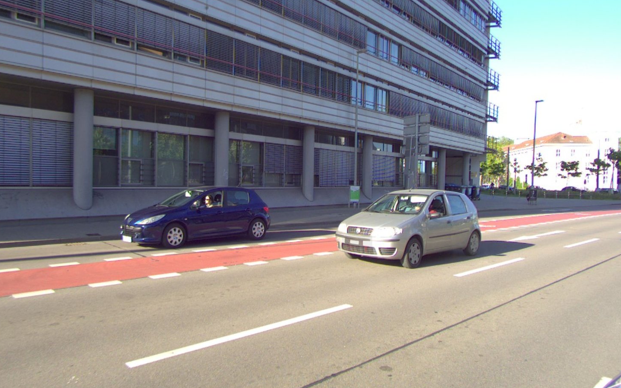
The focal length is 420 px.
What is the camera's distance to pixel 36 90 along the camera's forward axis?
42.6 ft

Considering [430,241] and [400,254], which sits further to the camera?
[430,241]

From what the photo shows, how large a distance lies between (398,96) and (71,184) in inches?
839

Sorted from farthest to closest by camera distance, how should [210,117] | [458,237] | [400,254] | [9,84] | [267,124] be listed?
[267,124] → [210,117] → [9,84] → [458,237] → [400,254]

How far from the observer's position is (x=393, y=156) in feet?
102

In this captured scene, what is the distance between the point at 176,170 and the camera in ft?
56.6

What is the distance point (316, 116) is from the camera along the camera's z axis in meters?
22.0

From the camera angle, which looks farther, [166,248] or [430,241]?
[166,248]

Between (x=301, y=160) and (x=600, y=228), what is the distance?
515 inches

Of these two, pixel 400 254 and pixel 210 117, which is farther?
pixel 210 117

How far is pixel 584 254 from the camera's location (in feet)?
33.2

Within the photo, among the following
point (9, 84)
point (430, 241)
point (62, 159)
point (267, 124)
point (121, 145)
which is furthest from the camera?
point (267, 124)

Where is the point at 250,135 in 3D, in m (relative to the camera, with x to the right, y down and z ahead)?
(-2.88, -2.69, 19.95)

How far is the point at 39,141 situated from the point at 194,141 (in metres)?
6.29

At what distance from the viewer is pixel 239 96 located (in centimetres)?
1795

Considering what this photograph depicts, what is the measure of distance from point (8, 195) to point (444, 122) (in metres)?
30.9

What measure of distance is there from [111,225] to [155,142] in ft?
15.1

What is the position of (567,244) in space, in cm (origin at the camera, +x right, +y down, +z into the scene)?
(670, 125, 1189)

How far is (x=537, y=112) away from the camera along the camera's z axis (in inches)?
1499

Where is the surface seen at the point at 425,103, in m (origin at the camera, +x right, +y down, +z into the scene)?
(8.39, -6.45, 32.20)

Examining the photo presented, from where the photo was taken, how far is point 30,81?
12726mm

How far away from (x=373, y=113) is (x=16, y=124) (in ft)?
63.3

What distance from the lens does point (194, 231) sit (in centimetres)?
1053
